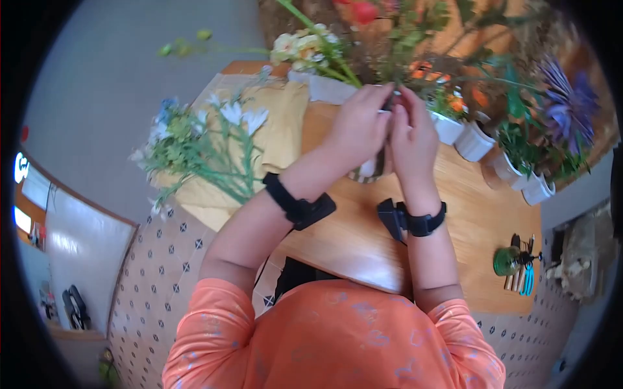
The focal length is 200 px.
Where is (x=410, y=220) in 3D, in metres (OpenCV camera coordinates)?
(0.127, 0.041, 0.265)

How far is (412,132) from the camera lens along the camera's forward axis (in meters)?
0.212

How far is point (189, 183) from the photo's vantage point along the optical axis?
16.90 inches

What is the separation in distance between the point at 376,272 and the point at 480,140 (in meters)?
0.418

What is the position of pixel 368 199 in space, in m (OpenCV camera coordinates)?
(0.105, 0.016, 0.441)

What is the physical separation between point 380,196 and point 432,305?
26.5 centimetres

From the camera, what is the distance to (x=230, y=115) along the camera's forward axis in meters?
0.469

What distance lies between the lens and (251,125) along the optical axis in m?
0.453

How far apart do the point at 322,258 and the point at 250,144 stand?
12.31 inches

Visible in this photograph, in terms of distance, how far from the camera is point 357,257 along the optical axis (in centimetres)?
38.6

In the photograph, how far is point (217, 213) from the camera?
0.395 m

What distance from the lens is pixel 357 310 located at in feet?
0.753

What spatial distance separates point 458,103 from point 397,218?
37.2 cm

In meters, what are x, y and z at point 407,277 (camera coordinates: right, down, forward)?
(0.181, 0.179, 0.368)

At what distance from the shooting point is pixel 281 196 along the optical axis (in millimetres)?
238

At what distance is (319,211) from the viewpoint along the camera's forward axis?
0.961ft
